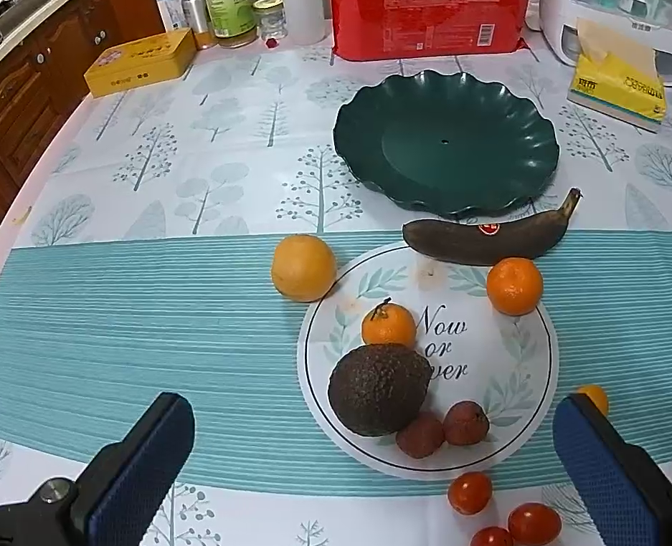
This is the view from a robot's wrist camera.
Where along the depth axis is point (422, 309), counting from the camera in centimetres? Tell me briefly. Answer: Roughly 34.7 centimeters.
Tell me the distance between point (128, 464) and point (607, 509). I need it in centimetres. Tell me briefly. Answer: The distance is about 10.2 centimeters.
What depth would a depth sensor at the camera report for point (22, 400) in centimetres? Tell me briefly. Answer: Maybe 33.0 centimeters.
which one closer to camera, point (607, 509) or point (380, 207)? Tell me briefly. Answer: Point (607, 509).
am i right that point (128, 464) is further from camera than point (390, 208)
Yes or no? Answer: No.
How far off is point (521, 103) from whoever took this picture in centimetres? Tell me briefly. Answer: Maybe 45.7 centimeters.
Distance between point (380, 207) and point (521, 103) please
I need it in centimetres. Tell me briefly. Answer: Roughly 22.5 centimeters in a straight line.
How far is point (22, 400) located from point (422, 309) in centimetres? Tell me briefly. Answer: Roughly 38.1 centimeters in a straight line.
